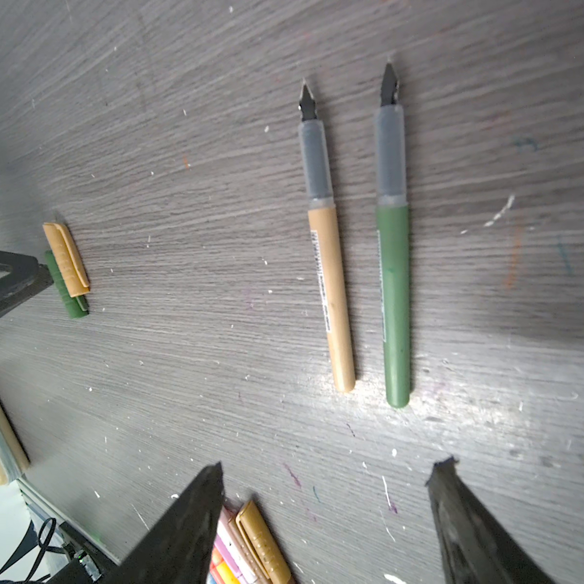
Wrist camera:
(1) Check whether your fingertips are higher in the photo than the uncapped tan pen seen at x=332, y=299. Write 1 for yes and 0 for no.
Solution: 0
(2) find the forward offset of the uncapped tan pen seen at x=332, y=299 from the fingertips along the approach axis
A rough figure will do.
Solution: 6 centimeters
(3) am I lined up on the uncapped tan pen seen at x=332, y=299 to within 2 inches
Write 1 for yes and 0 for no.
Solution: 1
